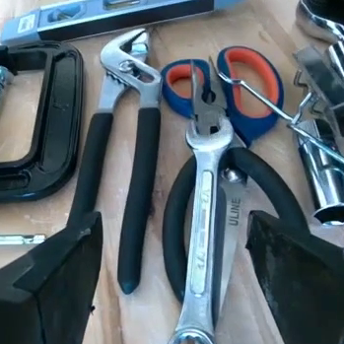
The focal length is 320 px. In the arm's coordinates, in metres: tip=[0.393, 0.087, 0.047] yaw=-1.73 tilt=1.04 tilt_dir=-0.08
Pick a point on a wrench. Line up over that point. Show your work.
Wrench: pixel (206, 223)
Where the gripper would land: (183, 273)
Gap right in the picture ≈ 0.013 m
Gap up in the picture ≈ 0.021 m
Picture right, in the arm's axes = (cos(yaw), sin(yaw)) = (cos(-1.73), sin(-1.73)) = (-0.159, -0.987)
Picture up, in the arm's axes = (-sin(yaw), cos(yaw)) = (0.987, -0.159)
Move = gap right * picture right + gap up * picture up = 0.013 * (-0.159, -0.987) + 0.021 * (0.987, -0.159) = (0.019, -0.016) m
New position = tip + move = (0.393, 0.087) + (0.019, -0.016) = (0.412, 0.071) m
Distance to move = sqrt(0.019^2 + (-0.016)^2) = 0.025 m
Lined up before moving (within 0.02 m)? 0.025 >= 0.02, so no
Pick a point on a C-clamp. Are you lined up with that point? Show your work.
C-clamp: pixel (60, 125)
Where the gripper would land: (183, 273)
Gap right in the picture ≈ -0.073 m
Gap up in the picture ≈ 0.102 m
Picture right, in the arm's axes = (cos(yaw), sin(yaw)) = (cos(-1.73), sin(-1.73)) = (-0.159, -0.987)
Picture up, in the arm's axes = (-sin(yaw), cos(yaw)) = (0.987, -0.159)
Move = gap right * picture right + gap up * picture up = -0.073 * (-0.159, -0.987) + 0.102 * (0.987, -0.159) = (0.112, 0.056) m
New position = tip + move = (0.393, 0.087) + (0.112, 0.056) = (0.505, 0.143) m
Distance to move = sqrt(0.112^2 + 0.056^2) = 0.125 m
Lined up (within 0.02 m)? 0.125 >= 0.02, so no
